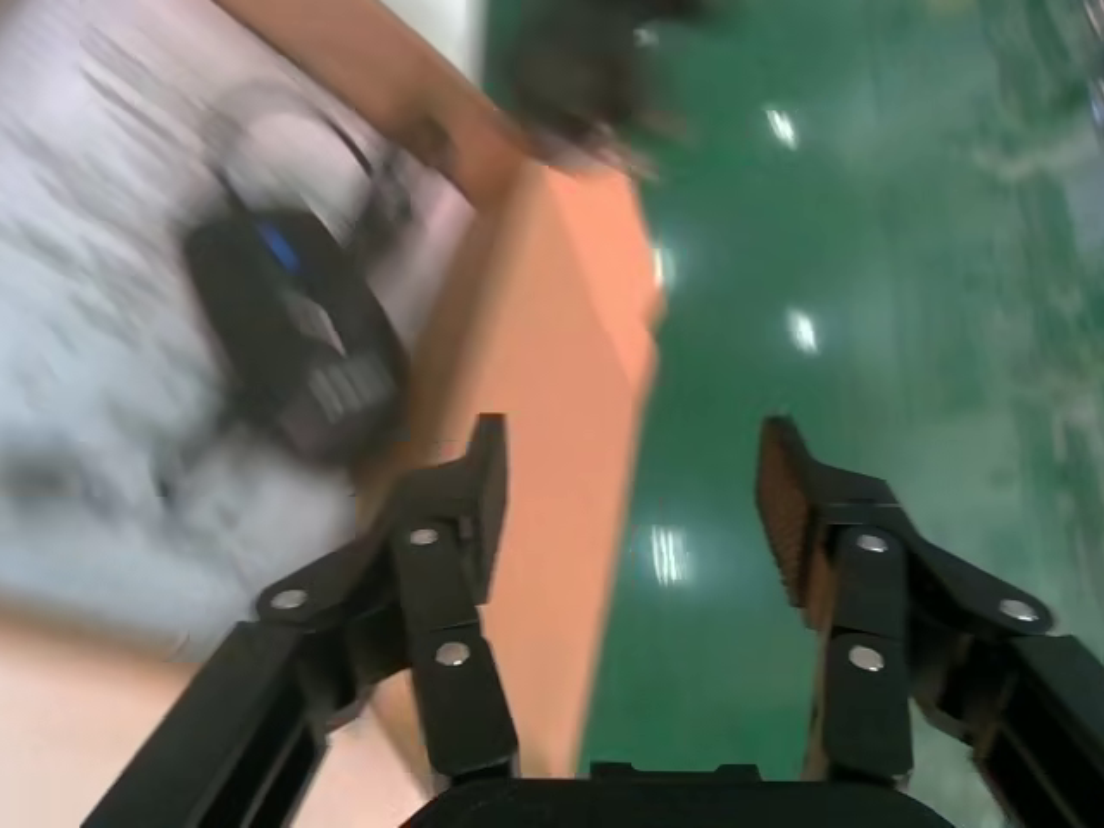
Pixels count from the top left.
7 centimeters: is the black mouse wider than that? (yes/no)
no

How long would the black mouse be if I held it up to a ruler, in centimetres?
~9.7 centimeters

How far back from the lens is the black mouse, in centimetres?
~25.9 centimeters

